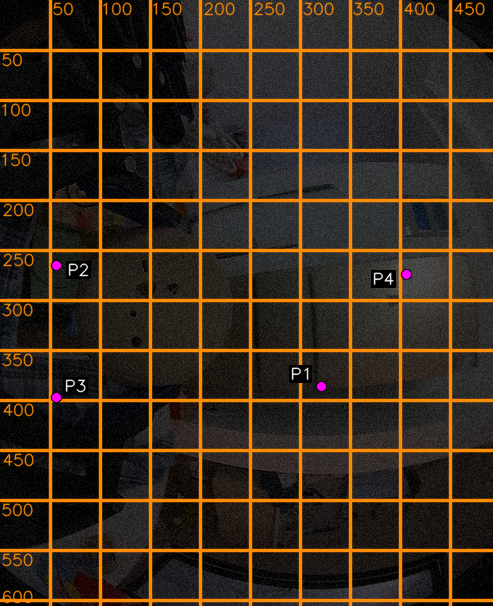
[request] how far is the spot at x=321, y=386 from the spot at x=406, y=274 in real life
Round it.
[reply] Best guess: 0.60 metres.
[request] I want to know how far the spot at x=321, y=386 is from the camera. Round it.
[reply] About 0.89 metres from the camera.
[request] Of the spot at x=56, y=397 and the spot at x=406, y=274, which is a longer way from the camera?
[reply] The spot at x=406, y=274, it's more distant.
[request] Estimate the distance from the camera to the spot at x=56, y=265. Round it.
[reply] About 0.20 metres from the camera.
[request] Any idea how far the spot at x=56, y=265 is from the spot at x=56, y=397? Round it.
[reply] Just about 0.15 metres.
